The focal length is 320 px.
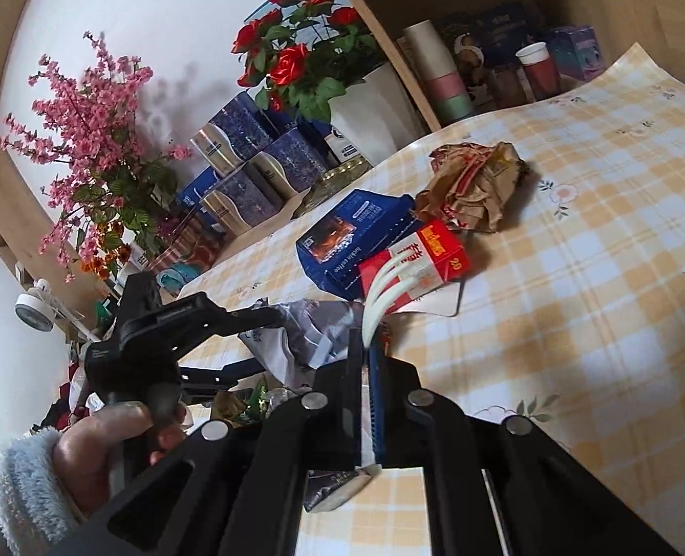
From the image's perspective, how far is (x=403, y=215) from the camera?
305 millimetres

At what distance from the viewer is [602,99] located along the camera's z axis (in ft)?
0.970

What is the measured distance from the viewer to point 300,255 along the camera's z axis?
16.27 inches

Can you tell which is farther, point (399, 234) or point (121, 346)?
point (399, 234)

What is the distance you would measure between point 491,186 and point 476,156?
42mm

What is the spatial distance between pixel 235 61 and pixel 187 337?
890 mm

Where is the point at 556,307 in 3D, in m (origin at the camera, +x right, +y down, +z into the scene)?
(0.149, 0.023, 0.184)

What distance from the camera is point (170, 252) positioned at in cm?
81.4

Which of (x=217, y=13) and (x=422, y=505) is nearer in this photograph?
(x=422, y=505)

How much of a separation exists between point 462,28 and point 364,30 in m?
0.254

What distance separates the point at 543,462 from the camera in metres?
0.052

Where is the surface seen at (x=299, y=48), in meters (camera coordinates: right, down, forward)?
(-0.072, -0.348, 0.387)

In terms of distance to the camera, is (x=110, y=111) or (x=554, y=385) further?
(x=110, y=111)

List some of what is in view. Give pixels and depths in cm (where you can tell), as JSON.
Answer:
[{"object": "paper bag", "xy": [311, 332], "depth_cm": 24.7}, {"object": "white plastic fork", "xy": [372, 319]}]

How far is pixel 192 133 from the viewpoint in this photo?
36.85 inches

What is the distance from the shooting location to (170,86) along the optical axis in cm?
81.6

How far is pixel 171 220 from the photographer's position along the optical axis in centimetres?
105.3

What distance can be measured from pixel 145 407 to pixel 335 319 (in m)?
0.164
